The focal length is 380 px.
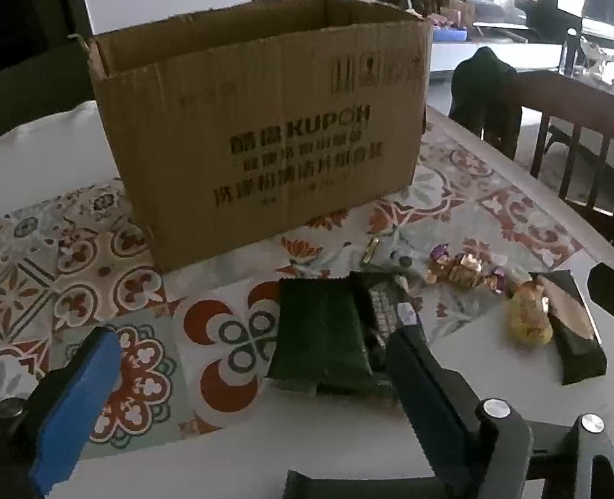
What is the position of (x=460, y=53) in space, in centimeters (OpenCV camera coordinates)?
(107.7, -127.9, 215.5)

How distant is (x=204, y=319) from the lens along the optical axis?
238mm

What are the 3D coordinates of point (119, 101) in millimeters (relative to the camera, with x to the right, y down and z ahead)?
(-94, -76, 167)

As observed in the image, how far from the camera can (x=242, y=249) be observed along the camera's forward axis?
0.926 ft

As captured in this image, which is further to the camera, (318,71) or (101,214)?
(101,214)

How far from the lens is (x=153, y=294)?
251 millimetres

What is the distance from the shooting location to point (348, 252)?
28.0 centimetres

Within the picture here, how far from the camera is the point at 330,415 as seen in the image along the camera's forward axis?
0.633 ft

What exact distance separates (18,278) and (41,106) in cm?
44.6

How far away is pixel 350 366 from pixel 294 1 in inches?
12.52

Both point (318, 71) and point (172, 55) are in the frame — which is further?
point (172, 55)

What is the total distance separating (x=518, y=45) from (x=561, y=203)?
2919 mm

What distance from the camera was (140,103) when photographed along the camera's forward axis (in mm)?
173

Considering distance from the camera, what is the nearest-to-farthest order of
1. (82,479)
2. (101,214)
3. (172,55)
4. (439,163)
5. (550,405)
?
(82,479), (550,405), (172,55), (101,214), (439,163)

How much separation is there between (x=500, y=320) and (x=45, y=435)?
0.838 ft

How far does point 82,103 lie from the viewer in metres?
0.554

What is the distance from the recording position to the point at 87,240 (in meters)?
0.293

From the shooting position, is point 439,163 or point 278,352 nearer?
point 278,352

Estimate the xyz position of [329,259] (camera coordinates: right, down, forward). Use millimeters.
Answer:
(16, 7, 276)

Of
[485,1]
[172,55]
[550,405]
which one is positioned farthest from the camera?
[485,1]

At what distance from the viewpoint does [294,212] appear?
11.19 inches

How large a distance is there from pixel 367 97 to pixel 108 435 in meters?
0.269

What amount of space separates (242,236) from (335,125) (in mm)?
105
